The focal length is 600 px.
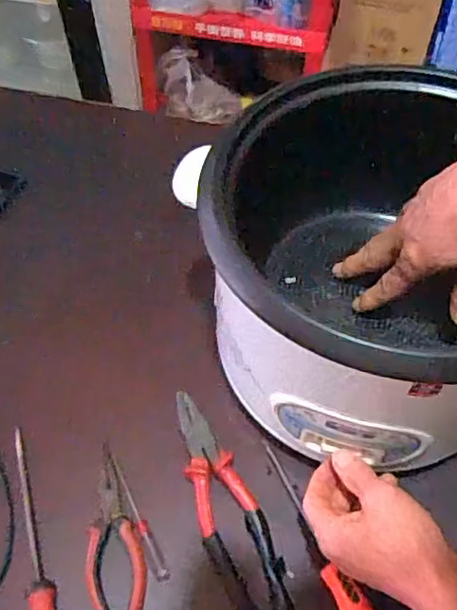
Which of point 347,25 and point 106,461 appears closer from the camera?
point 106,461

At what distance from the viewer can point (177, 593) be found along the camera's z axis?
504mm

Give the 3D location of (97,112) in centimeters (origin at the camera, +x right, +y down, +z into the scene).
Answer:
(-18.8, -27.5, 84.8)

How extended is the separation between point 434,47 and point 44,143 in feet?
2.902

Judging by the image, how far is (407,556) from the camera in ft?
1.330

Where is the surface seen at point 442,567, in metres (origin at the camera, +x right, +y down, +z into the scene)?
(0.137, 0.169, 0.397)

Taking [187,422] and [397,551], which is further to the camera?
[187,422]

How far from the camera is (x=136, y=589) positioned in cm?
50.4

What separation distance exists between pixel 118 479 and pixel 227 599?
14.4cm

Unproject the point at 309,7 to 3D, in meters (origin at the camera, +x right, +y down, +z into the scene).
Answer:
(0.172, -0.635, 1.288)

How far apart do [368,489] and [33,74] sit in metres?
1.321

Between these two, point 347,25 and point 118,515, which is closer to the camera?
point 118,515

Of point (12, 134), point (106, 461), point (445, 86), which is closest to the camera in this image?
point (445, 86)

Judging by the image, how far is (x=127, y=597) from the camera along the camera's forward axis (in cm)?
51.0

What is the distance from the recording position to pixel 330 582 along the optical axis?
0.500m

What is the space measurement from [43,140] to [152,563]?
57.9 cm

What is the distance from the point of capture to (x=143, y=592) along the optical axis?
0.503 metres

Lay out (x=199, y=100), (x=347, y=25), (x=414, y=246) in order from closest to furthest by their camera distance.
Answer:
(x=414, y=246), (x=347, y=25), (x=199, y=100)

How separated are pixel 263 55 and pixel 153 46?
265 mm

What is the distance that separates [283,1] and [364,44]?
20.0cm

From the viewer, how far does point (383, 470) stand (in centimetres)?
51.6

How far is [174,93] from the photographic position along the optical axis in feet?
4.972

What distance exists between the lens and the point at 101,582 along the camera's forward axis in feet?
1.689
